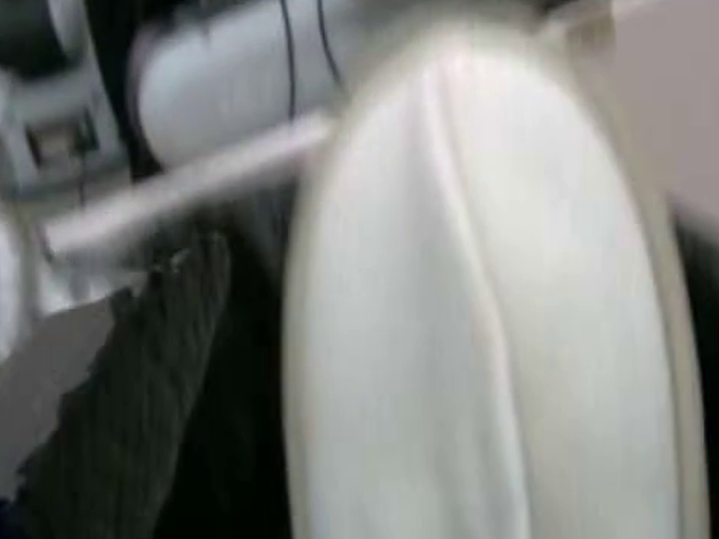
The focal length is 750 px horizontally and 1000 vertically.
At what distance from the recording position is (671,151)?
0.615 m

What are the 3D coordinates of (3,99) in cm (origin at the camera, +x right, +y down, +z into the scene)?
(-89.9, -33.0, 206.9)

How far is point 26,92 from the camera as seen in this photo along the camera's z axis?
203.8 cm

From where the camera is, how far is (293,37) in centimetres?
102.3

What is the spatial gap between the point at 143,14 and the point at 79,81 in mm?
418

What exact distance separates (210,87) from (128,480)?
3.058ft

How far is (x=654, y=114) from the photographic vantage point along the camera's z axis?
1.967 ft

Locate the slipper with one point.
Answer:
[486,398]

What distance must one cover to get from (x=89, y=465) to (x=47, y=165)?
2138mm

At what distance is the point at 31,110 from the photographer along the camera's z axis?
2.040 meters

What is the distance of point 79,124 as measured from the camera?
2023mm

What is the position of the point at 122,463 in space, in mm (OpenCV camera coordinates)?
(-29, 18, 98)

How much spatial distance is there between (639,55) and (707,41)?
0.075 m

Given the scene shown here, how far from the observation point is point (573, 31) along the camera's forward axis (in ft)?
1.817

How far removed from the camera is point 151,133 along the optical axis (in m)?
1.001
